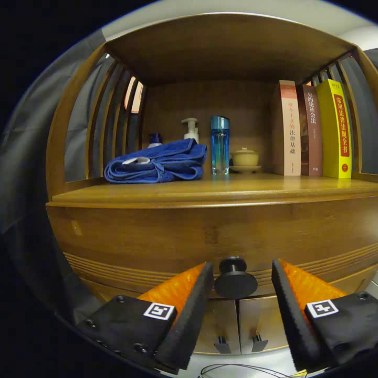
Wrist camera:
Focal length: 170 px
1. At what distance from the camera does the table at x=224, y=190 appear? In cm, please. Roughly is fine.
The camera is 17cm from the table at x=224, y=190.
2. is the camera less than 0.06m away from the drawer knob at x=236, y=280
no
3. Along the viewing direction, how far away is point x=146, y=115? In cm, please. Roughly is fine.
About 52cm from the camera.
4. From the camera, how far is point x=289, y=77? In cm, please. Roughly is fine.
It's roughly 38cm from the lens.
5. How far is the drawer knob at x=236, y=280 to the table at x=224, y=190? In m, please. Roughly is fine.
About 0.10m.
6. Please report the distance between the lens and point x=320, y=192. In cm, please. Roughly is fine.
Around 14cm.
